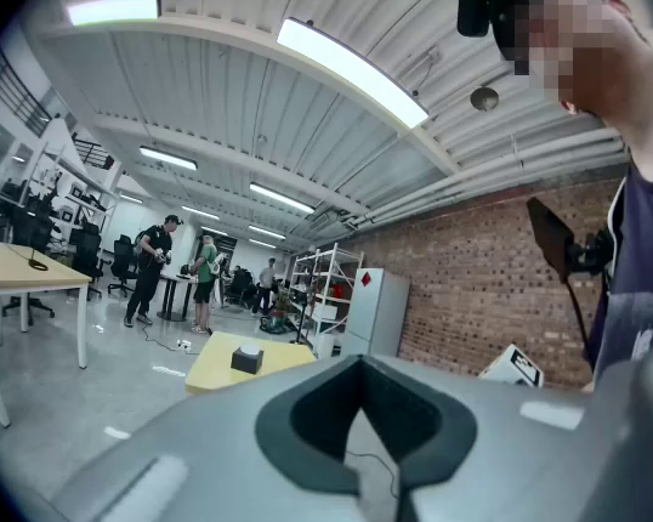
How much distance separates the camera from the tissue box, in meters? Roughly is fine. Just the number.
0.7
